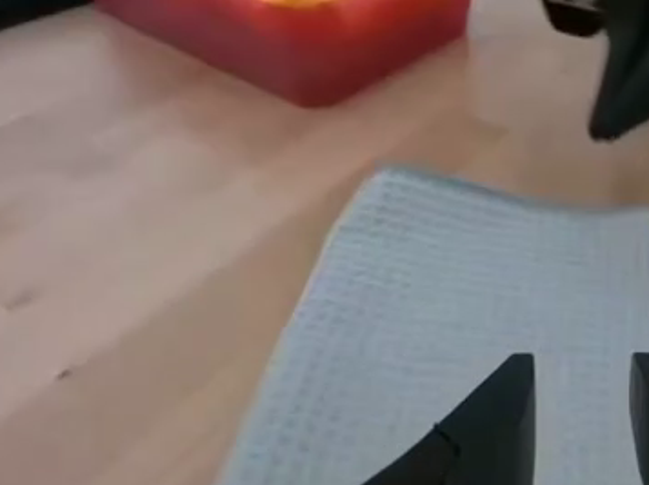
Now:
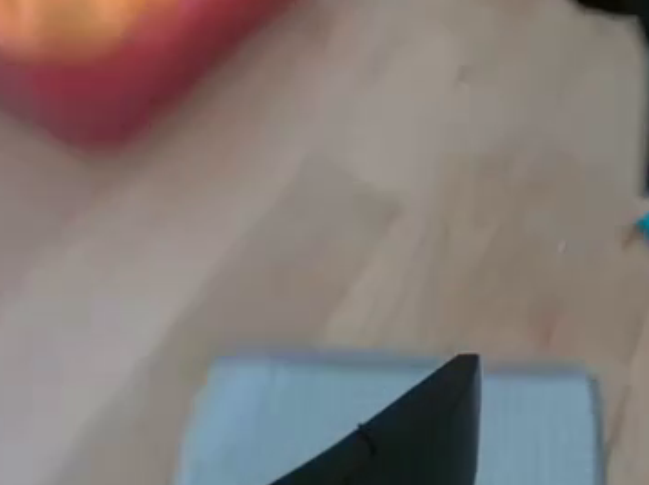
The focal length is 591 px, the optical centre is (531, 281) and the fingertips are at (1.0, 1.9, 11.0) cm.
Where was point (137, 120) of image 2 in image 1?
[339, 93]
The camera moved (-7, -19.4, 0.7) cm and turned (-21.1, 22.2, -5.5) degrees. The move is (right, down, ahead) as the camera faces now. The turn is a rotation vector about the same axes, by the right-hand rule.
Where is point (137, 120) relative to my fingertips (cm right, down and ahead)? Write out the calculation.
Same point in image 1: (339, 93)
Lens distortion: small
With the camera's turn undone = (339, 93) rotated by (21.1, -22.2, 5.5) degrees = (-32, -349)
Disparity in y = -349 − 120 = -469 px
Pixels from centre = -349 − 281 = -630 px
Depth = (focal length × move down − pixels from centre × move ahead) / disparity = (591 × (-19.4) − (-630) × 0.7) / (-469) = (-11465.4 − (-441)) / (-469) = -11024.4 / (-469) = 23.5 cm
Right of the camera ≈ -15.9 cm
Down from the camera ≈ -6.4 cm
Offset = (right, down, depth) − fingertips = (-15.9, -6.4, 23.5) − (1.0, 1.9, 11.0) = (-16.9, -8.3, 12.5) cm
Between the fingers? no
